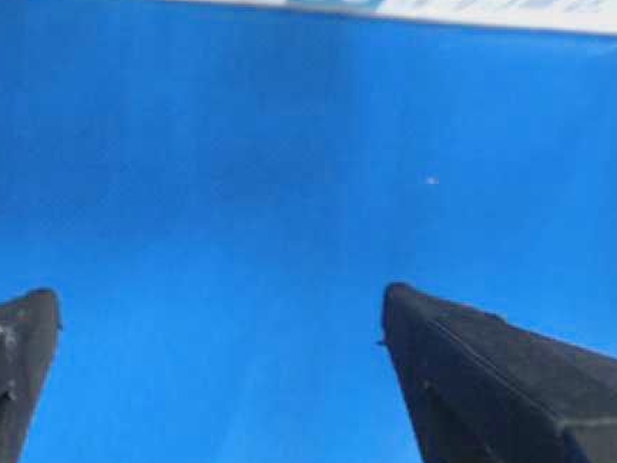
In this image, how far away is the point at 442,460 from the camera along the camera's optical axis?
0.442 ft

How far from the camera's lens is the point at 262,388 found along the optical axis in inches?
8.98

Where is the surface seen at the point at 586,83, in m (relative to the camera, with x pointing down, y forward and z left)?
(-0.037, 0.236, -0.070)

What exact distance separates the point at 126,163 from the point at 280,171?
39mm

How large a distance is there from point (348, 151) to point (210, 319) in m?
0.06

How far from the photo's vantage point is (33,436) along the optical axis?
0.731 feet

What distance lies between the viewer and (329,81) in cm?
23.0

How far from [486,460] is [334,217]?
0.11m

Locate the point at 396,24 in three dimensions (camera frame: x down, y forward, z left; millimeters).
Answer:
(-52, 231, -22)

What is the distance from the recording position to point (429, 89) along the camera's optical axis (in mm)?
232

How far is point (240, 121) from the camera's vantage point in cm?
22.8

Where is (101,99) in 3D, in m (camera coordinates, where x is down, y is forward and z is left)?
(-0.033, 0.225, 0.052)

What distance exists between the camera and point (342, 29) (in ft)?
0.76

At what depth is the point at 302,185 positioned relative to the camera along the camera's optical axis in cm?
23.0

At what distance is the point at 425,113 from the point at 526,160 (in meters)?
0.03

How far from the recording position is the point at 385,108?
23.1cm

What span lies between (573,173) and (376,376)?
72 mm

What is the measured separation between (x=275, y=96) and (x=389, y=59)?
3.0cm
